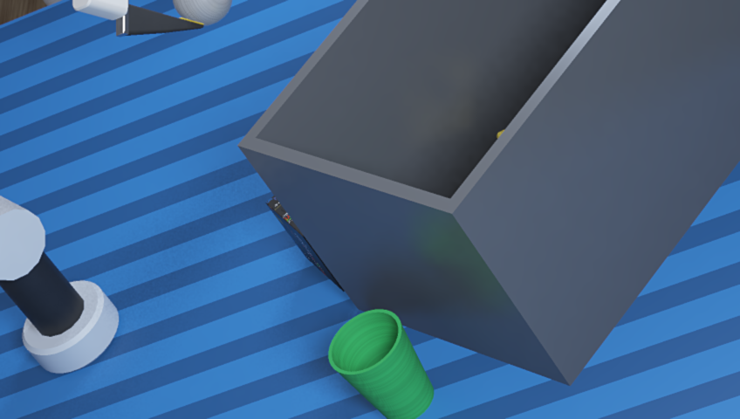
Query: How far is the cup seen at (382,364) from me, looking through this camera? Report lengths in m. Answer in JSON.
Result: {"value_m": 2.52}
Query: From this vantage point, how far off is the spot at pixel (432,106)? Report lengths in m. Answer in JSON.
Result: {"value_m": 2.69}
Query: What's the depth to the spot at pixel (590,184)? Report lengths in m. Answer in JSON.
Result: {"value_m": 2.47}
